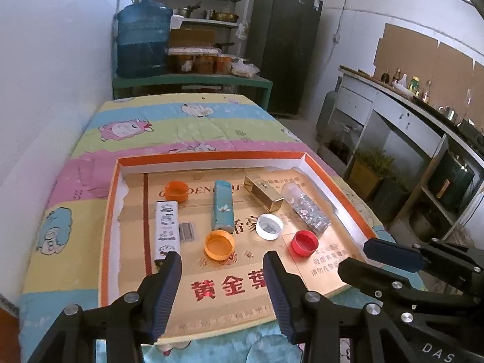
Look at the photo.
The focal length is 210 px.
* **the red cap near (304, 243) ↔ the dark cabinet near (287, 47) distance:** 2.13 meters
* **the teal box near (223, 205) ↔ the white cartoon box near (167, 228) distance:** 0.07 meters
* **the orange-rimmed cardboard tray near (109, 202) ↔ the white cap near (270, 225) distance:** 0.18 meters
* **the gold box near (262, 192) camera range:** 0.26 meters
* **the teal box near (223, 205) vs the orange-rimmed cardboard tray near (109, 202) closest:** the orange-rimmed cardboard tray
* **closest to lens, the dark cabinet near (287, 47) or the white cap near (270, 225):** the white cap
